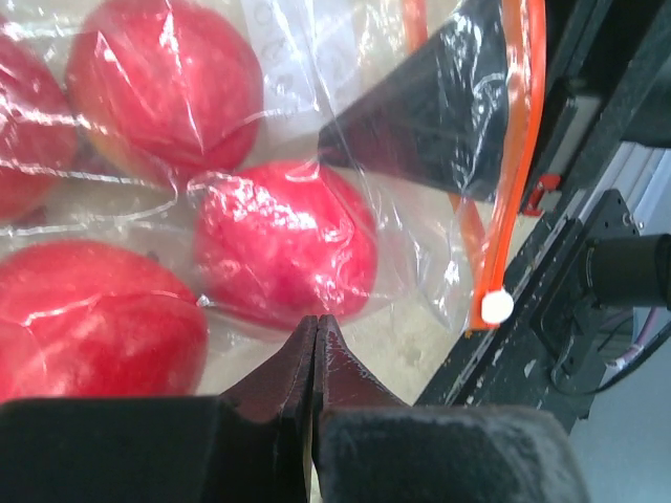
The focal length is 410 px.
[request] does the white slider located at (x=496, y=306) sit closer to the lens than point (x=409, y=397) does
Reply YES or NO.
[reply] YES.
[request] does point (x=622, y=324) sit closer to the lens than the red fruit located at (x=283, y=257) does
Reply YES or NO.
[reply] NO.
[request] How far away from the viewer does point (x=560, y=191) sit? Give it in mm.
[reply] 152 millimetres.
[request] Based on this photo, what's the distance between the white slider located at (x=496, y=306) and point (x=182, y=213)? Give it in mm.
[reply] 144 millimetres.
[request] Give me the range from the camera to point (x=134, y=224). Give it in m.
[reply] 0.180 metres.
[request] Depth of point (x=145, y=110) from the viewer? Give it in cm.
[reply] 15.7 centimetres.
